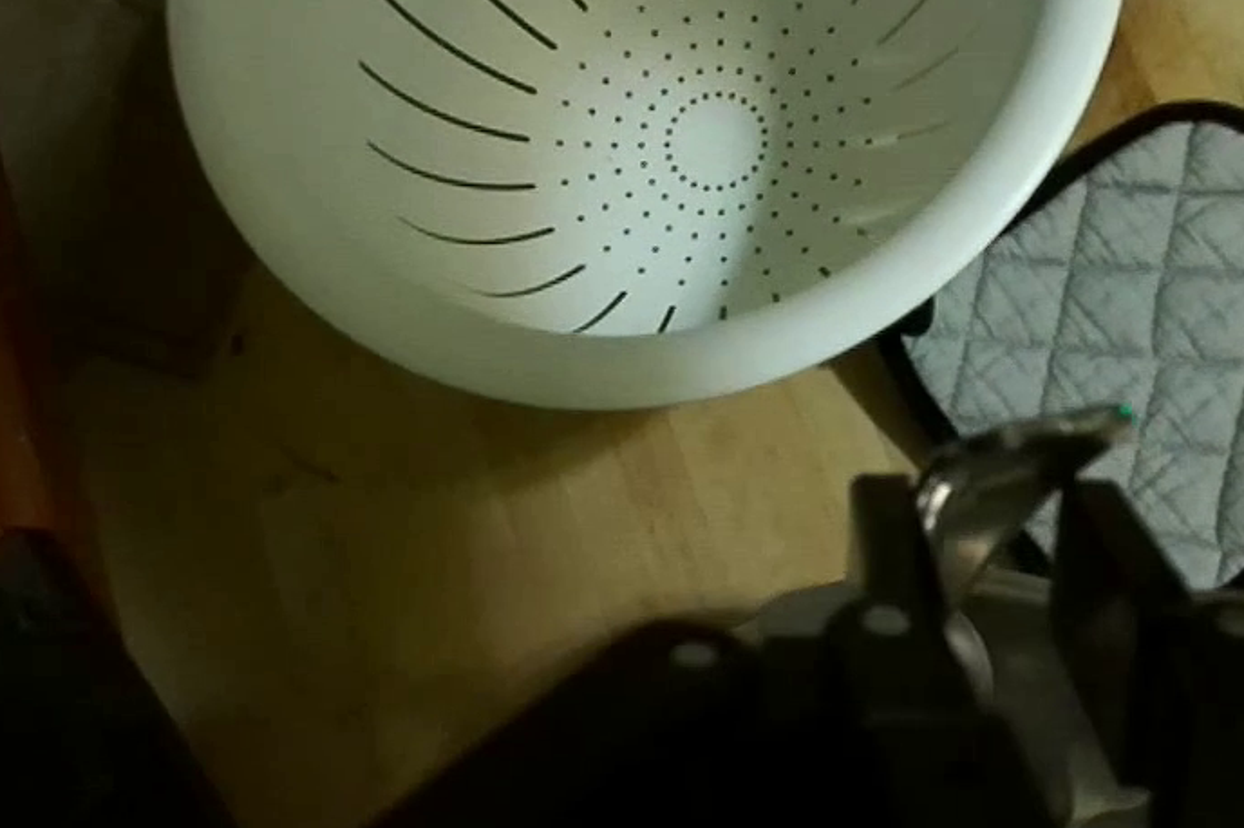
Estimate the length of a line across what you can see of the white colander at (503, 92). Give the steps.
True size ≈ 24.4 cm
Opposite edges: (181, 92), (1089, 92)
Apparent size = 1089 - 181 = 908 px
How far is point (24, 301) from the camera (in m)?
0.399
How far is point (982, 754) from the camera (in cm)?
10.0
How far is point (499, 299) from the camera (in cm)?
45.2
